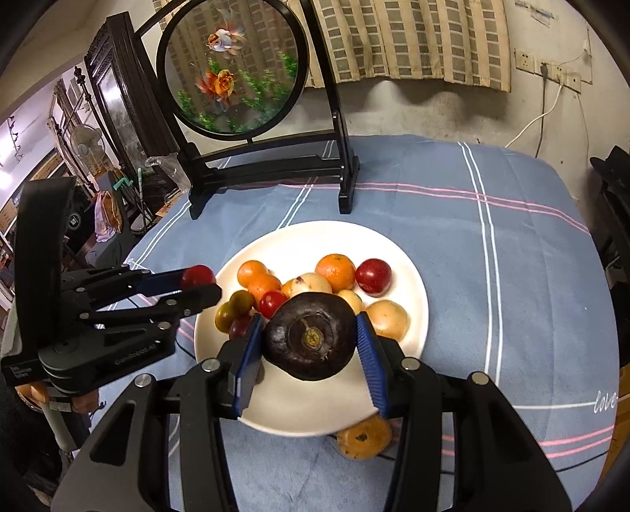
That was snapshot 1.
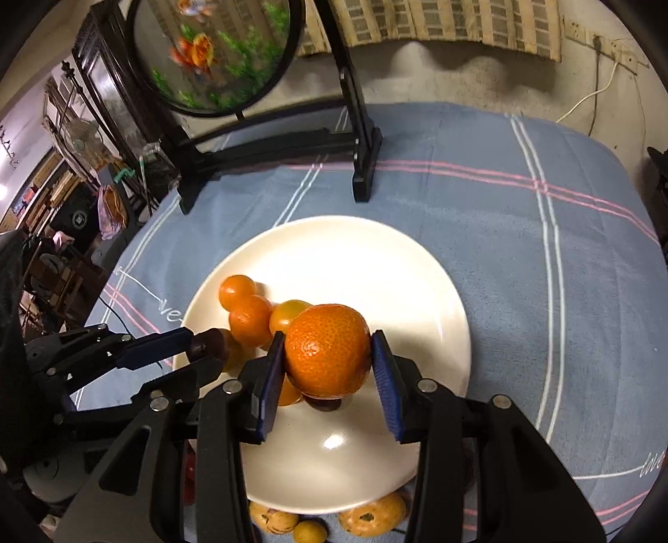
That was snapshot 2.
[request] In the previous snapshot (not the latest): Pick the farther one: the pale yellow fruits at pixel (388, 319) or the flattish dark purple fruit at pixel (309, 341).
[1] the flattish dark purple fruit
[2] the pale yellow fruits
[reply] [2]
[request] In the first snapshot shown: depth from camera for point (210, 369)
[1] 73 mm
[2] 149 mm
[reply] [1]
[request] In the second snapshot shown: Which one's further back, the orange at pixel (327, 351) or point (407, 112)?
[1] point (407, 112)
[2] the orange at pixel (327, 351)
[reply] [1]
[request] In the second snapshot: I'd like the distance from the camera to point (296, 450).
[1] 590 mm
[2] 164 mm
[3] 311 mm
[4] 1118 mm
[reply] [2]
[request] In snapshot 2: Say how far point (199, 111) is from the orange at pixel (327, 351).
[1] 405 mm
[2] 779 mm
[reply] [1]
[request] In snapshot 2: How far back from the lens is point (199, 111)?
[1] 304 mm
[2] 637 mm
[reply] [1]
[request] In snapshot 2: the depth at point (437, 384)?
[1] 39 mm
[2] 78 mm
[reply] [2]
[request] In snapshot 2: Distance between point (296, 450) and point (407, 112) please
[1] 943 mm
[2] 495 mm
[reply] [2]
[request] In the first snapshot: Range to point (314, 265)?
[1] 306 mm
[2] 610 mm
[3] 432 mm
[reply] [1]
